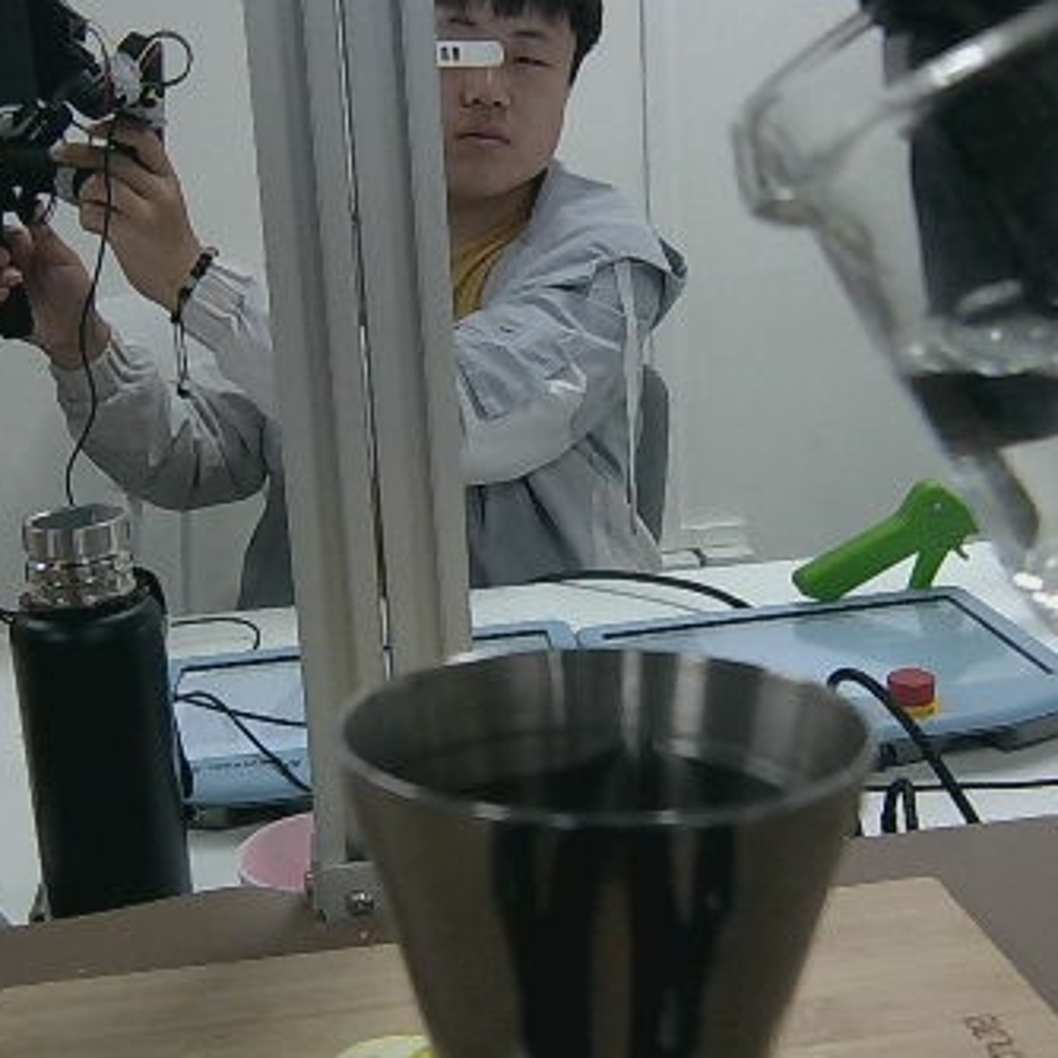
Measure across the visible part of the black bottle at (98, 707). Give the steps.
Actual size ≈ 6.6 cm
Edges: (23, 717), (168, 698)
Size in the image = sqrt((168 - 23)^2 + (717 - 698)^2) = 146 px
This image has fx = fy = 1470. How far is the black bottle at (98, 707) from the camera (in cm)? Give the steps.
Distance = focal length * actual size / size in the image = 1470 * 6.6 / 146 = 66.5 cm
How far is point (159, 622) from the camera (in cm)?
71.3
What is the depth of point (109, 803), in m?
0.69
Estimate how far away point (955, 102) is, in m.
0.16
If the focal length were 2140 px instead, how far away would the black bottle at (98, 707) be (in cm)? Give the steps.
Distance = focal length * actual size / size in the image = 2140 * 6.6 / 146 = 96.7 cm
